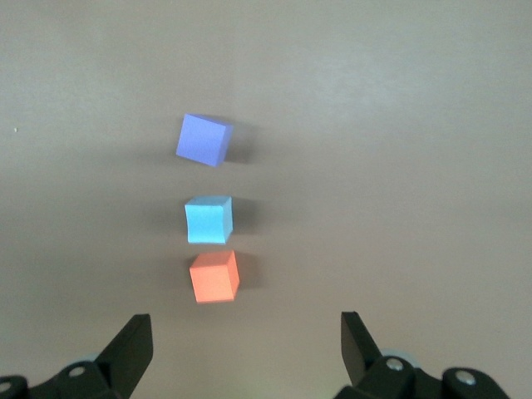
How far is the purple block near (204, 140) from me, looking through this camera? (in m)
0.472 m.
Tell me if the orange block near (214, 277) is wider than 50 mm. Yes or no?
Yes.
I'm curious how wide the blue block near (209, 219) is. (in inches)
3.0 in.
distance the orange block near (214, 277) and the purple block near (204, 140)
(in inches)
8.6 in.
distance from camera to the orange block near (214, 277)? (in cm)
52.0 cm.
